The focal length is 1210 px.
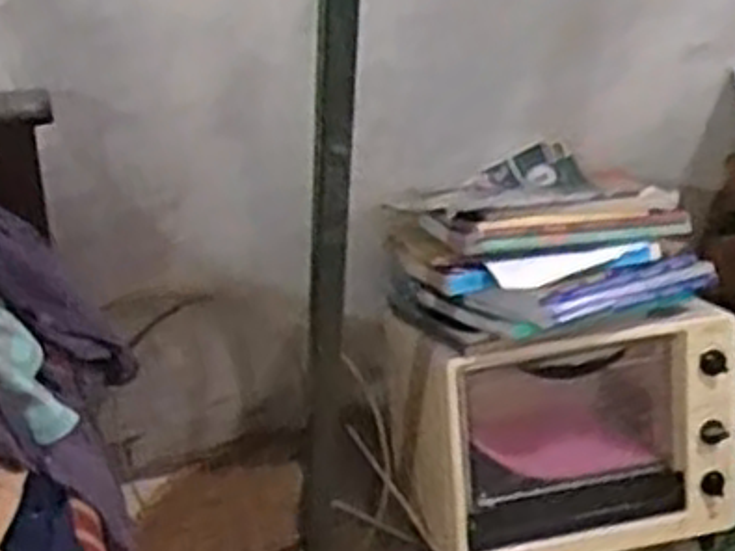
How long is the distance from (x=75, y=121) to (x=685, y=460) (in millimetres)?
886

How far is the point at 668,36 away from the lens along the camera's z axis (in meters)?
1.533

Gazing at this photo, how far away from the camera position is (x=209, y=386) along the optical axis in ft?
5.742

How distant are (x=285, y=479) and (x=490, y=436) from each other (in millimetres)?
310

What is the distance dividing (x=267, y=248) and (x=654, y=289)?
0.491m

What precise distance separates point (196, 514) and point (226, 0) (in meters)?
0.784

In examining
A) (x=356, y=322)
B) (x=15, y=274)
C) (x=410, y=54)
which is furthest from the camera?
(x=356, y=322)

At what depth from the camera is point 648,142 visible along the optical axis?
1644 mm

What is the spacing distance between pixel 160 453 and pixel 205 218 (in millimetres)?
473

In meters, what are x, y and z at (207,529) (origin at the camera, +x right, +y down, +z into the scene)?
(-0.232, 0.368, 1.757)

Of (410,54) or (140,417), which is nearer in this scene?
(410,54)

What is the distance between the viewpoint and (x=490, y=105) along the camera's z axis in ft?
5.093

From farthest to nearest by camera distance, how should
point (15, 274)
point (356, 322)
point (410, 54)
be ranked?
point (356, 322) > point (410, 54) > point (15, 274)

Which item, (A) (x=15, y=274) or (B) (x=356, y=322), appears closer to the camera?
(A) (x=15, y=274)

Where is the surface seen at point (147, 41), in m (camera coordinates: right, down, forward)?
(-0.246, -0.262, 1.356)

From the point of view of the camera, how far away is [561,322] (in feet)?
4.830

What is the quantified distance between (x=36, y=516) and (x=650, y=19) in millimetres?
936

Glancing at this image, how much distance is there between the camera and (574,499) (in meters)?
1.607

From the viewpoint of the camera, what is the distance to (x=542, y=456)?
1.646 meters

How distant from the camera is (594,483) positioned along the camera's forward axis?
63.49 inches

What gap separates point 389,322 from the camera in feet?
5.315

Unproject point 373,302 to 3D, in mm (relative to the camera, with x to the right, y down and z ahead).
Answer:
(7, 38, 1696)
